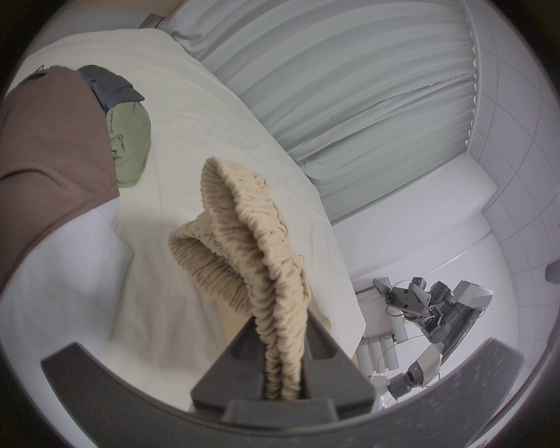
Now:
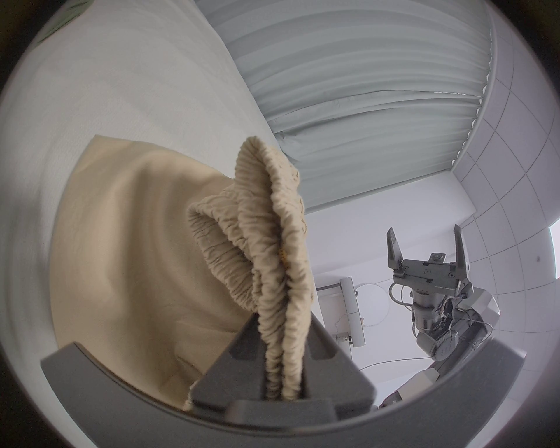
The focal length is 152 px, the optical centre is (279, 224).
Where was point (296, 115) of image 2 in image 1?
[312, 143]
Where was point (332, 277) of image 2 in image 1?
[368, 280]
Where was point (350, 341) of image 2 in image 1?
[393, 339]
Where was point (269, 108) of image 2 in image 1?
[287, 142]
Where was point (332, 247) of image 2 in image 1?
[365, 250]
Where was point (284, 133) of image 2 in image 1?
[305, 160]
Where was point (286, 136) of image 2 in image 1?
[307, 161]
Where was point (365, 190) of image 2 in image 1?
[387, 191]
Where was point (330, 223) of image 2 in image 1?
[359, 228]
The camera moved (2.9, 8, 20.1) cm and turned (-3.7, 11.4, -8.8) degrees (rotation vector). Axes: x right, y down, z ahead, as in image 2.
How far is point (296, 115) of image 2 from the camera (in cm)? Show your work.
Same point in image 1: (312, 143)
Lens distortion: too large to triangulate
Depth by eye ≈ 99.0 cm
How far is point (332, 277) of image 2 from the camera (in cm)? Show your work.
Same point in image 1: (368, 280)
Lens distortion: too large to triangulate
Depth by eye ≈ 230.4 cm
